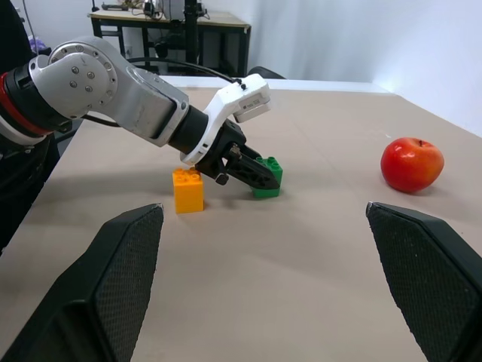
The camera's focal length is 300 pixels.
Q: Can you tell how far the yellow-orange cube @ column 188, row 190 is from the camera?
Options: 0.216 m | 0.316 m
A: 0.316 m
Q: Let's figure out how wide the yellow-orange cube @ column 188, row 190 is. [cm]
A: 3.1 cm
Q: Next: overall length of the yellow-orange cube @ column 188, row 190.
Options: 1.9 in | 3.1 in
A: 1.9 in
